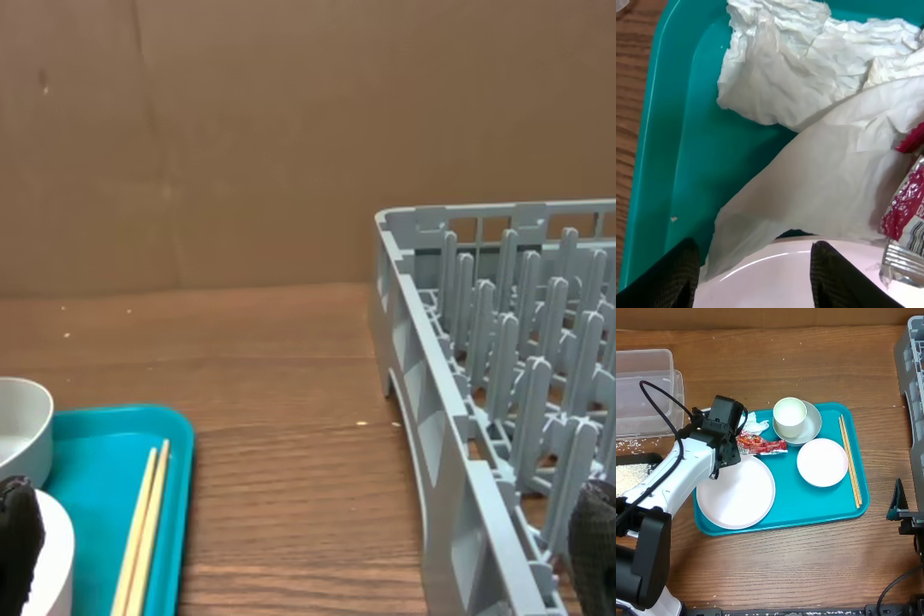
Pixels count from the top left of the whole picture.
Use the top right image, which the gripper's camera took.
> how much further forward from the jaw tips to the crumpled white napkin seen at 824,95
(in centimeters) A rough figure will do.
4 cm
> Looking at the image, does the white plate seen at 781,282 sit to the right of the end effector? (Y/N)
Y
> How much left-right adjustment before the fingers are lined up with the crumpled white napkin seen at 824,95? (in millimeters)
right 29 mm
